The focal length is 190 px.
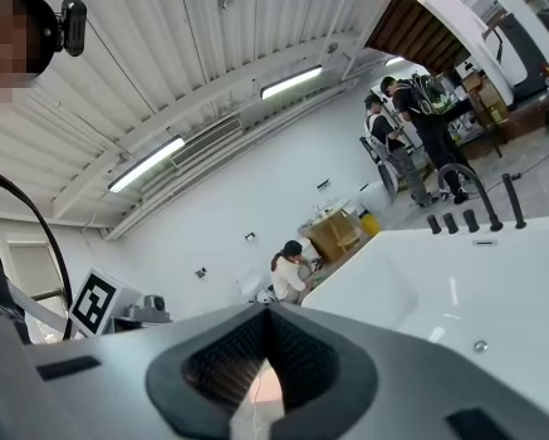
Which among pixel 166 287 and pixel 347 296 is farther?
pixel 166 287

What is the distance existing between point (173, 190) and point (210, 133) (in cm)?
103.9

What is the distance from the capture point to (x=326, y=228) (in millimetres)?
2318

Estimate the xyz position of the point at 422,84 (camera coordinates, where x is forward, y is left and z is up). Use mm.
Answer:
(1237, -1365, 1209)

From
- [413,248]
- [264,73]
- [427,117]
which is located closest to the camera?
[413,248]

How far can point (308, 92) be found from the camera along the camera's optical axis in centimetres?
310.6

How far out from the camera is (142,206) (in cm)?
257.9

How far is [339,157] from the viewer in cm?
336.4

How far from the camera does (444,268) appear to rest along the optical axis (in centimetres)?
65.2

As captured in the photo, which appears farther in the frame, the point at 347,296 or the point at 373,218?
the point at 373,218

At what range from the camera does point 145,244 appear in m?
2.879

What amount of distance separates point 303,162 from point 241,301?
2.594m

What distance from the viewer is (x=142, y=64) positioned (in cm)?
106.6

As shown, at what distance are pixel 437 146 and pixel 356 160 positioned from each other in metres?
1.977

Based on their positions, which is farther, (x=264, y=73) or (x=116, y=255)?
(x=116, y=255)

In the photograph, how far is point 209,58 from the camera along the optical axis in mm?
1445

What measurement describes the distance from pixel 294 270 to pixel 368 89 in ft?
13.953

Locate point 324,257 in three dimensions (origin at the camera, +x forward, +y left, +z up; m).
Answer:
(2.569, -0.693, -0.514)

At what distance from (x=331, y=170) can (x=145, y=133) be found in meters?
2.929

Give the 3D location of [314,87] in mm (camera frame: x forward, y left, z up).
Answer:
(3043, -761, 2454)

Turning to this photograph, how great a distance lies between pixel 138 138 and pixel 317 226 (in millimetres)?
2304

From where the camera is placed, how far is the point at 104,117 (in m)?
1.231

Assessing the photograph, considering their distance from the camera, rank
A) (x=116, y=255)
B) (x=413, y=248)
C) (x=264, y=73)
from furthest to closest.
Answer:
(x=116, y=255) > (x=264, y=73) > (x=413, y=248)
